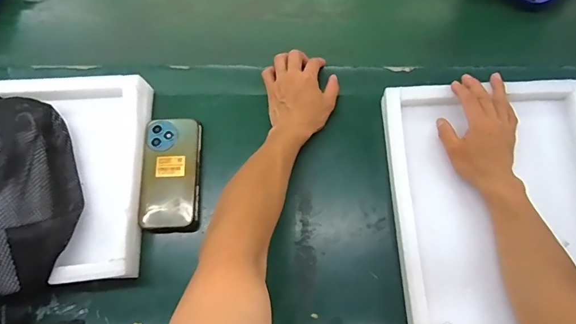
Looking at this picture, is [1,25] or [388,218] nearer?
[388,218]

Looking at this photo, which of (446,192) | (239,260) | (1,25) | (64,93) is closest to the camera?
(239,260)

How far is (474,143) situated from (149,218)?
44.1cm

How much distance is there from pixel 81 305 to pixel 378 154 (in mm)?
464

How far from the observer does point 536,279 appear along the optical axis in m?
0.420

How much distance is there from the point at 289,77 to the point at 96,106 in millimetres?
280

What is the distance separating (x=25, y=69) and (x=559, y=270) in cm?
80.8

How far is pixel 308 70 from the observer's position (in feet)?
1.862

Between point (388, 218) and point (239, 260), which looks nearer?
point (239, 260)

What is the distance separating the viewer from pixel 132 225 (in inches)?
20.77

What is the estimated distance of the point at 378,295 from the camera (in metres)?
0.501

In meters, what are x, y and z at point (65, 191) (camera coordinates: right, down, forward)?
(-0.303, 0.041, 0.549)

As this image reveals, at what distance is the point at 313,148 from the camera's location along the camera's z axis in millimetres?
580

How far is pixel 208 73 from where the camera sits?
2.086ft

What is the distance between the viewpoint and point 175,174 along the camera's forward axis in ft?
1.827

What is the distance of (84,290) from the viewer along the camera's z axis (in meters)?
0.531

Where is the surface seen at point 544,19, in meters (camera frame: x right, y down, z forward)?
(0.442, -0.245, 0.653)

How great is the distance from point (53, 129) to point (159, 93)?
0.503 feet

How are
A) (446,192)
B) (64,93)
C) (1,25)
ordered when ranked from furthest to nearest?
(1,25)
(64,93)
(446,192)

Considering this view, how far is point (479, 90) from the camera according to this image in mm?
526

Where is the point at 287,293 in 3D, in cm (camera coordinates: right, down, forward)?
(0.0, 17.7, 50.8)

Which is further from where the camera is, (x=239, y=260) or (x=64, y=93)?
(x=64, y=93)

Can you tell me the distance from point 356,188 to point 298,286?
16.4 centimetres
